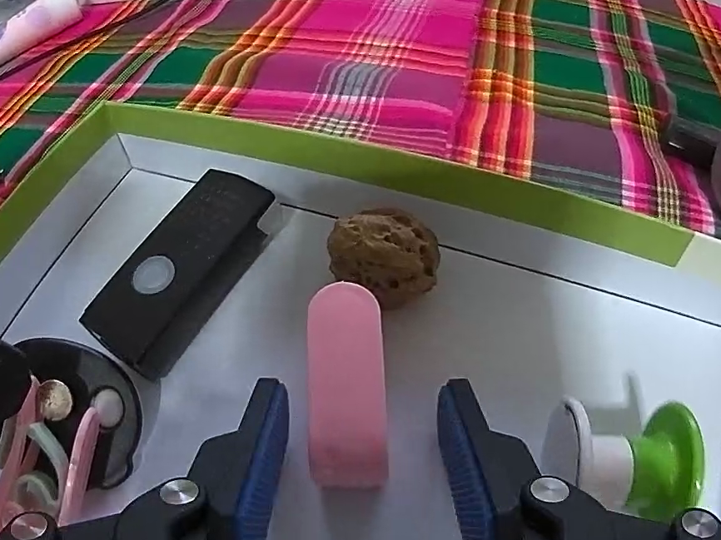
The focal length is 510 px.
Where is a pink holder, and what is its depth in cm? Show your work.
Pixel: (345, 344)
Edge pixels: (342, 282), (349, 487)
Apparent size = sqrt((349 - 342)**2 + (487 - 282)**2) = 205 px
Actual size ~ 4.8 cm
Distance = focal length * actual size / apparent size = 510 * 4.8 / 205 = 11.9 cm
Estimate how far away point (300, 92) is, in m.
0.219
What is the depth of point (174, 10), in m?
0.299
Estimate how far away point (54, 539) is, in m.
0.063
